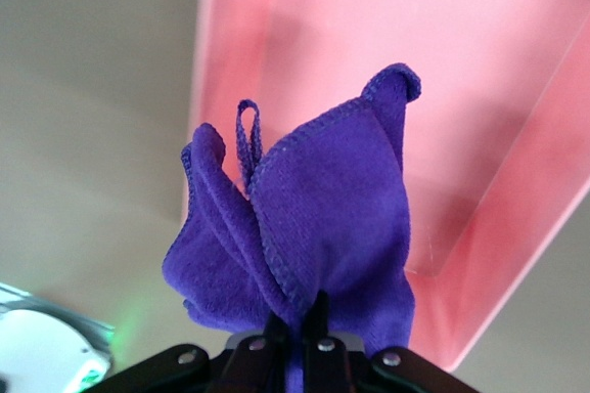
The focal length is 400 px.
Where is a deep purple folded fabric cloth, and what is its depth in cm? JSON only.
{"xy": [306, 221], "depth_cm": 15.7}
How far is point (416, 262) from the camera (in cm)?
40.2
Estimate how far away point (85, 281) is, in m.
0.511
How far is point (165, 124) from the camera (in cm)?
37.2
